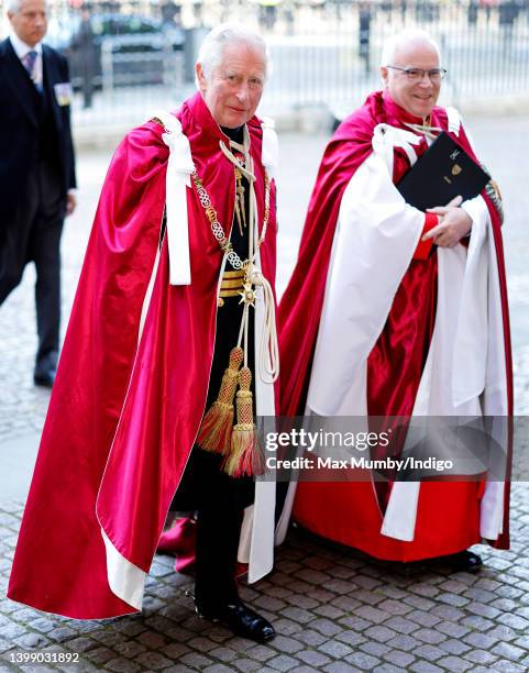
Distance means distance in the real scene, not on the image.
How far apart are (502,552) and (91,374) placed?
1781 mm

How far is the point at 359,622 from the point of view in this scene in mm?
3748

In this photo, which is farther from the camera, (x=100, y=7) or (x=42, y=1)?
(x=100, y=7)

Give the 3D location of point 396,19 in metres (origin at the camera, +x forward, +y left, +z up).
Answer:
(17.38, -2.01, 4.84)

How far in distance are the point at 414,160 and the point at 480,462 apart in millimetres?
1126

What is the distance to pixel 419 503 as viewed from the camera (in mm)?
4109

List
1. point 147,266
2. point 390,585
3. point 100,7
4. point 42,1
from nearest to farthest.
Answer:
point 147,266, point 390,585, point 42,1, point 100,7

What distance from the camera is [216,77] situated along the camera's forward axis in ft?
11.0

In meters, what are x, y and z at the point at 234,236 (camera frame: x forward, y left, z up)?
(3.54, 0.09, 0.31)

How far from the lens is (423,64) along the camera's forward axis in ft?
13.0

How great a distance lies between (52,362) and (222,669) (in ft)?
9.55

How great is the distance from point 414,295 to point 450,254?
19 cm

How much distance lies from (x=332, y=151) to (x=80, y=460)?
1.50 metres

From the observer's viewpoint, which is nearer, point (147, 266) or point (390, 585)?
point (147, 266)

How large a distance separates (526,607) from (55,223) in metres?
3.32

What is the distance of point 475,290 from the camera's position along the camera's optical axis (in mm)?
4039

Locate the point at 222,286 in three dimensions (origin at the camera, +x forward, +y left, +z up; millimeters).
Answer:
(3510, 129, 154)

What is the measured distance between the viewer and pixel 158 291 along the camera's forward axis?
338 centimetres

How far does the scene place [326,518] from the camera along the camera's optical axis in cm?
429

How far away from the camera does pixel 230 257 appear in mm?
3492

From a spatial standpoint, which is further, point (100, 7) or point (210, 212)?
point (100, 7)

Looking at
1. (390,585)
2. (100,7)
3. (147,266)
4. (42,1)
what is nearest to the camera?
(147,266)

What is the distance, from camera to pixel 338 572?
4.14 metres
